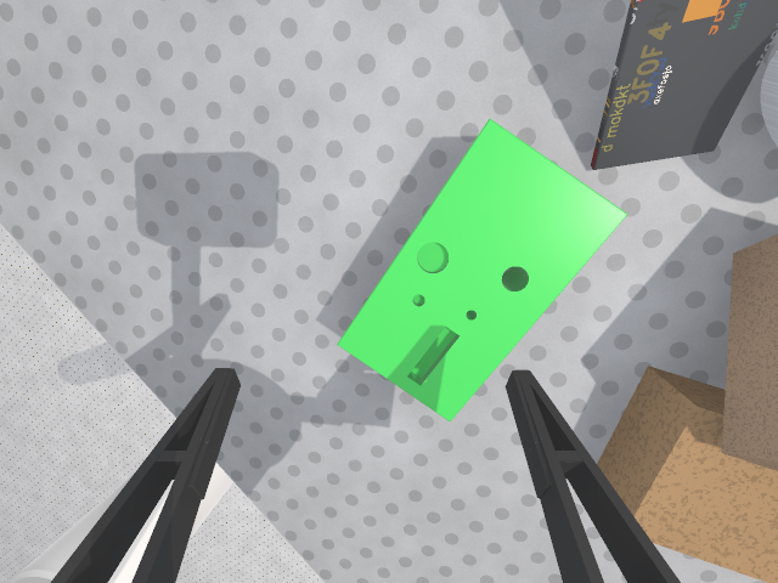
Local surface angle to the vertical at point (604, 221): 90°
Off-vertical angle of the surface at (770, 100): 0°
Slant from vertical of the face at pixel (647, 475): 0°
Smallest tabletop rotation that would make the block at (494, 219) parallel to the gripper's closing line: 58°
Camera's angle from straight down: 16°
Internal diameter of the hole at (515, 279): 0.01 meters
